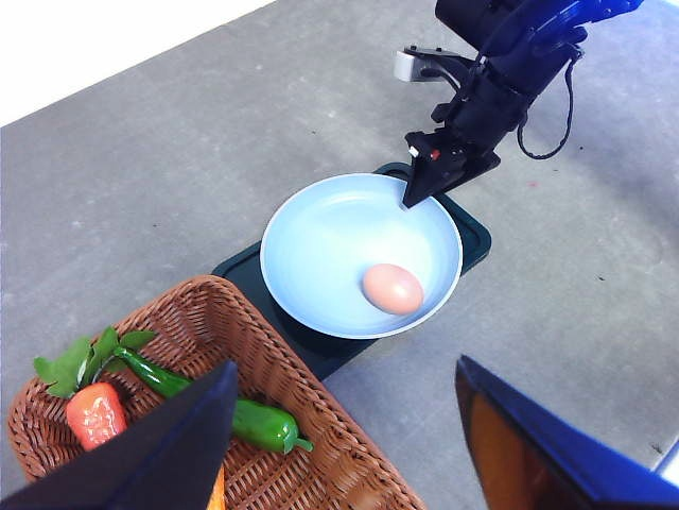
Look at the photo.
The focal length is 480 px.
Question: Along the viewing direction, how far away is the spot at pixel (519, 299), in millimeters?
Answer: 487 millimeters

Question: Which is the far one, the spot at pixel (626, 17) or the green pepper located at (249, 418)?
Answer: the spot at pixel (626, 17)

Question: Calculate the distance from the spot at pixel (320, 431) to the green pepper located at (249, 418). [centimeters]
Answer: 5.7 centimeters

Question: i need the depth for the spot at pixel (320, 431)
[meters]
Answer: 0.371 meters

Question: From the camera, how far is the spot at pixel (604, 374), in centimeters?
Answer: 44.1 centimeters

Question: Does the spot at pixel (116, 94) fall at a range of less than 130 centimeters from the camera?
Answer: yep

